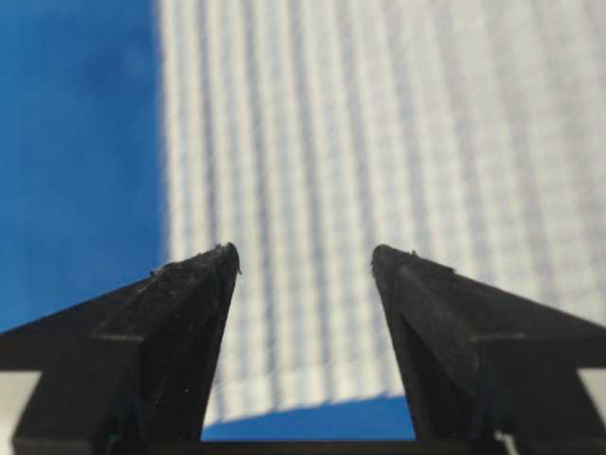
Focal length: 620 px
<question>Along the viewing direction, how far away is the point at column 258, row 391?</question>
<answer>321 mm.</answer>
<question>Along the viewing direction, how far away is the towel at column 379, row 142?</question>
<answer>331 mm.</answer>
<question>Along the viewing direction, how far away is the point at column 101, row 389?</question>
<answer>76 mm.</answer>
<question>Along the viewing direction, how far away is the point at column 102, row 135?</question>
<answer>359 mm.</answer>
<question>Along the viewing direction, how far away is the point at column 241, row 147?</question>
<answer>343 mm.</answer>
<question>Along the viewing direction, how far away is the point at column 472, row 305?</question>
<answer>102 mm.</answer>
